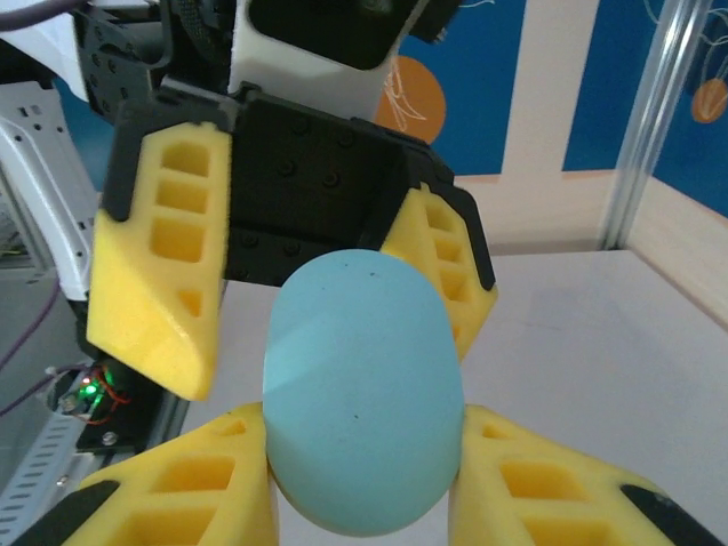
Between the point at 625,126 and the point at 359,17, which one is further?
the point at 625,126

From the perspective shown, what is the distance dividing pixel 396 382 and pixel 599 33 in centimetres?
77.4

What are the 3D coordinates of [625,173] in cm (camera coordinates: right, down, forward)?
(45.7, -17.5, 78.0)

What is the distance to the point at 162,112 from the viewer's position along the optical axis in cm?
11.5

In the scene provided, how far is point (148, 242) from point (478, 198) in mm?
756

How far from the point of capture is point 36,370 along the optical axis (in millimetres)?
561

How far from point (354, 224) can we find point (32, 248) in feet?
2.592

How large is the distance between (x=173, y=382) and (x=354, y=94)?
112 mm

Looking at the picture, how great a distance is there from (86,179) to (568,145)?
2.326 ft

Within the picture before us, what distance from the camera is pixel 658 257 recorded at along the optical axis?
29.82 inches

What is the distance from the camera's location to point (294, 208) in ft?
0.515

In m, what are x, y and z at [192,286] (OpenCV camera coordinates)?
(-0.035, 0.003, 0.091)

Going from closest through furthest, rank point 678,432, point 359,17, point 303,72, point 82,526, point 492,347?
point 82,526 → point 359,17 → point 303,72 → point 678,432 → point 492,347

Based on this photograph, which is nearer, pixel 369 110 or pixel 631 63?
pixel 369 110

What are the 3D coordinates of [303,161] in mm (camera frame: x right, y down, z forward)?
(-20, -37, 149)

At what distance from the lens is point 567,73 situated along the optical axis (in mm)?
694

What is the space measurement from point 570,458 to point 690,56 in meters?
0.826

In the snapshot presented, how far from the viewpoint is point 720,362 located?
559mm

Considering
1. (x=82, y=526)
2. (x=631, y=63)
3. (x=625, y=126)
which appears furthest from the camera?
(x=625, y=126)

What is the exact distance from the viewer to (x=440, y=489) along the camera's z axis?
79 millimetres

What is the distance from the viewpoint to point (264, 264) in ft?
0.531

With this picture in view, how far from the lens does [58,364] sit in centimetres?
56.9

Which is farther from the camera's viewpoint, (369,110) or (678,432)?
(678,432)
